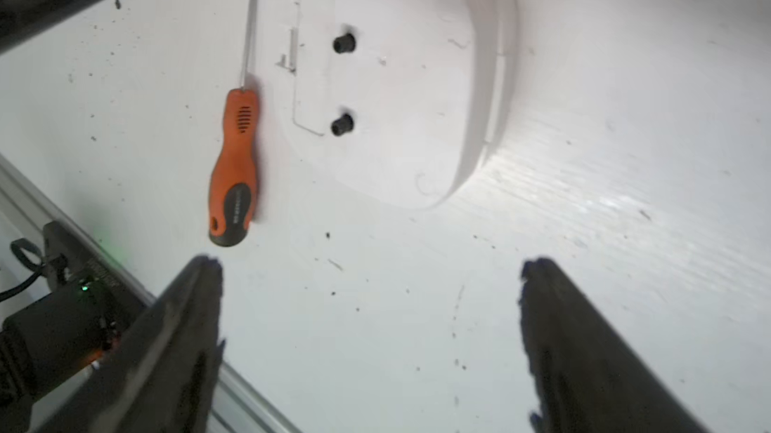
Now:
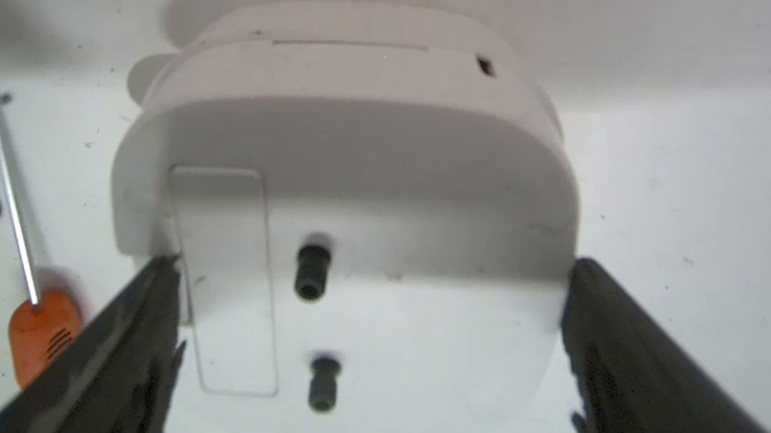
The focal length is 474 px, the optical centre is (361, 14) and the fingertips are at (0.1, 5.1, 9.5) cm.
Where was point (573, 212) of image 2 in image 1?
[472, 36]
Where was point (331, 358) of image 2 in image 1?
[350, 115]
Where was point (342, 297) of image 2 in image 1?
[358, 71]
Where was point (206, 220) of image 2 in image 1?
[310, 8]
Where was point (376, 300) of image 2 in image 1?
[373, 76]
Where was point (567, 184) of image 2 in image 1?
[470, 18]
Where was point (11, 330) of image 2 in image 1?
[227, 96]
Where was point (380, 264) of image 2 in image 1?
[377, 52]
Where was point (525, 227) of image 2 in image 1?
[446, 40]
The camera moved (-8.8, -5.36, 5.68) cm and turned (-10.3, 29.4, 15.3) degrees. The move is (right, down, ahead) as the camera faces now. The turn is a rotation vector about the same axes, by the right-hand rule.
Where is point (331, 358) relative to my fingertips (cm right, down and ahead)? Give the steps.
Match in image 1: (350, 115)
Lens distortion: small
Corrected for the turn = (350, 115) rotated by (10.3, -29.4, -15.3) degrees = (107, 70)
Shift in y = 70 - 358 = -288 px
Pixels from centre = 70 - 14 = 56 px
Depth = (focal length · move down - pixels from centre · move ahead) / shift = (474 · (-5.36) - 56 · 5.68) / (-288) = (-2540.64 - 318.08) / (-288) = -2858.72 / (-288) = 9.9 cm
Right of the camera ≈ -0.6 cm
Down from the camera ≈ 6.8 cm
Offset = (right, down, depth) - fingertips = (-0.6, 6.8, 9.9) - (0.1, 5.1, 9.5) = (-0.7, 1.7, 0.4) cm
Between the fingers? maybe
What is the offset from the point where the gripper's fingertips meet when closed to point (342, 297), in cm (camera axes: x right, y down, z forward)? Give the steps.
Match in image 1: (358, 71)
Lens distortion: small
Corrected for the turn = (358, 71) rotated by (10.3, -29.4, -15.3) degrees = (100, 21)
Shift in y = 21 - 297 = -276 px
Pixels from centre = 21 - 14 = 7 px
Depth = (focal length · move down - pixels from centre · move ahead) / shift = (474 · (-5.36) - 7 · 5.68) / (-276) = (-2540.64 - 39.76) / (-276) = -2580.4 / (-276) = 9.3 cm
Right of the camera ≈ -0.4 cm
Down from the camera ≈ 5.2 cm
Offset = (right, down, depth) - fingertips = (-0.4, 5.2, 9.3) - (0.1, 5.1, 9.5) = (-0.5, 0.1, -0.2) cm
Between the fingers? yes
